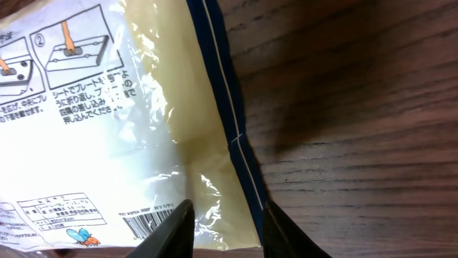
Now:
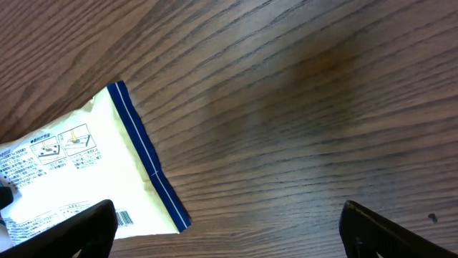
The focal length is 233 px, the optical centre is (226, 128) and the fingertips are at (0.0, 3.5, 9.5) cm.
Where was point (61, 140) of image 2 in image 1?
[37, 49]
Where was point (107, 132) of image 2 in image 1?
[155, 29]
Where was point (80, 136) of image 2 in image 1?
[84, 39]
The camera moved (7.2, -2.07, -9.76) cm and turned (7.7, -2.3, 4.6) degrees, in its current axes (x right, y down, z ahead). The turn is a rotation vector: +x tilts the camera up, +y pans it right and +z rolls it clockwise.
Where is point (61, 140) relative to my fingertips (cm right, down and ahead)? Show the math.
In image 1: (37, 49)
Lens distortion: small
Without the rotation = (37, 49) rotated by (-7.7, 2.3, -4.6) degrees = (53, 98)
Parallax in y = 98 - 140 = -42 px
Pixels from centre = 98 - 128 = -30 px
Depth = (focal length * move down - pixels from centre * move ahead) / parallax = (233 * (-2.07) - (-30) * (-9.76)) / (-42) = (-482.31 - 292.8) / (-42) = -775.11 / (-42) = 18.5 cm
Right of the camera: about -13.3 cm
Down from the camera: about 1.0 cm
From the fingertips = (right, down, depth) - fingertips = (-13.3, 1.0, 18.5) - (0.0, 3.5, 9.5) = (-13.3, -2.5, 9.0) cm
Between the fingers? no
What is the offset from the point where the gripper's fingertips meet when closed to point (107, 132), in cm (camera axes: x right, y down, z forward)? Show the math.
In image 1: (155, 29)
Lens distortion: small
Without the rotation = (155, 29) rotated by (-7.7, 2.3, -4.6) degrees = (162, 70)
Parallax in y = 70 - 132 = -62 px
Pixels from centre = 70 - 128 = -58 px
Depth = (focal length * move down - pixels from centre * move ahead) / parallax = (233 * (-2.07) - (-58) * (-9.76)) / (-62) = (-482.31 - 566.08) / (-62) = -1048.39 / (-62) = 16.9 cm
Right of the camera = (x - centre x) * depth / focal length = (107 - 226) * 16.9 / 233 = -8.6 cm
Down from the camera = (y - centre y) * depth / focal length = (132 - 128) * 16.9 / 233 = 0.3 cm
From the fingertips = (right, down, depth) - fingertips = (-8.6, 0.3, 16.9) - (0.0, 3.5, 9.5) = (-8.6, -3.2, 7.4) cm
Between the fingers? no
